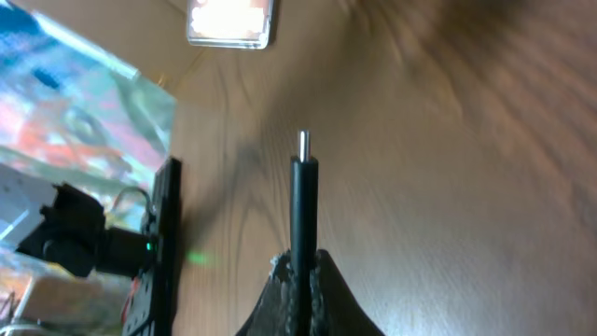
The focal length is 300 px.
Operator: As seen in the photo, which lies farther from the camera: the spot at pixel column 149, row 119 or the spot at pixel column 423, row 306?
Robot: The spot at pixel column 149, row 119
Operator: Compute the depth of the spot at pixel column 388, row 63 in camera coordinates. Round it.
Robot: 28 centimeters
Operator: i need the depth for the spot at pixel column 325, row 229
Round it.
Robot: 25 centimeters
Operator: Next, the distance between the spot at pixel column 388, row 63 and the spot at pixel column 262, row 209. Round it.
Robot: 19 centimeters
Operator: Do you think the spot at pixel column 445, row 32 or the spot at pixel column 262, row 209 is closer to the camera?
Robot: The spot at pixel column 445, row 32
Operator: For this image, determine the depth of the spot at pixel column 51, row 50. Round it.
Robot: 71 centimeters
